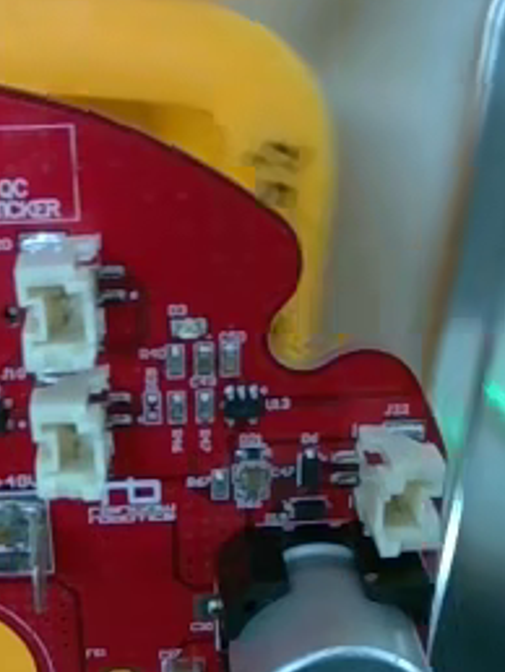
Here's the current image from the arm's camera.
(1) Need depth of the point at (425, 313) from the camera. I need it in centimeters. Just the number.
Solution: 24.8
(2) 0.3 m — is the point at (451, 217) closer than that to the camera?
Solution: yes
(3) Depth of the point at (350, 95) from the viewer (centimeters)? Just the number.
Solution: 22.9
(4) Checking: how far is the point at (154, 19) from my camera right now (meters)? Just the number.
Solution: 0.150
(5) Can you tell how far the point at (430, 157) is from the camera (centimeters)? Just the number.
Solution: 23.7
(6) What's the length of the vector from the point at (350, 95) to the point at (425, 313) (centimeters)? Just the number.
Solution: 5.5
